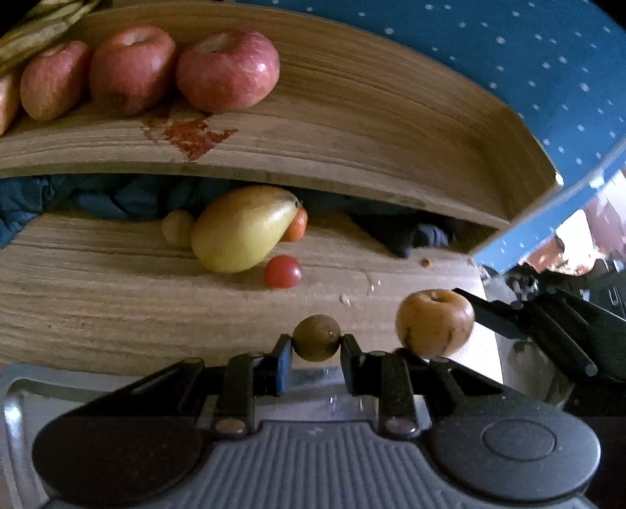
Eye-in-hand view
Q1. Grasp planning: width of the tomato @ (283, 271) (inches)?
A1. 1.0 in

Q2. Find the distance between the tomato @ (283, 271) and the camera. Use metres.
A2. 0.194 m

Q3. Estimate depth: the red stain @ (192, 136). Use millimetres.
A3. 158 mm

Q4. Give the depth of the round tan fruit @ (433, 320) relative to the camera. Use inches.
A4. 5.6 in

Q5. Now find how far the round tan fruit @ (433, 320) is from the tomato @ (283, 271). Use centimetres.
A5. 10.1 cm

